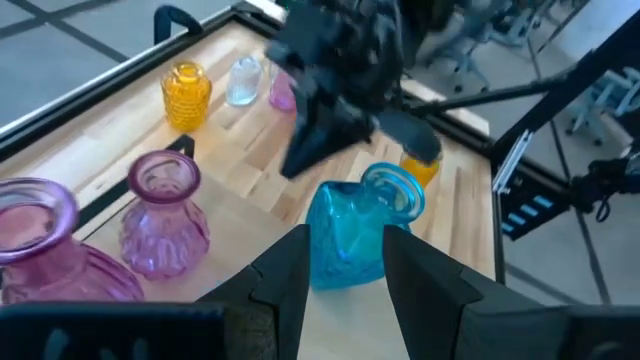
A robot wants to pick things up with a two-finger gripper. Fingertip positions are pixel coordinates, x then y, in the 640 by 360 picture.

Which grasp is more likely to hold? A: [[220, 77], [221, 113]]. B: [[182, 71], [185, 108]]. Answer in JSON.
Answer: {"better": "B", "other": "misses"}

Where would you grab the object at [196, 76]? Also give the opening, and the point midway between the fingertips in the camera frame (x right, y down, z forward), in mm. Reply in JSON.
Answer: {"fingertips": [[160, 75], [212, 101]], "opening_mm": 89, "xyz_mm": [-208, -144, 494]}

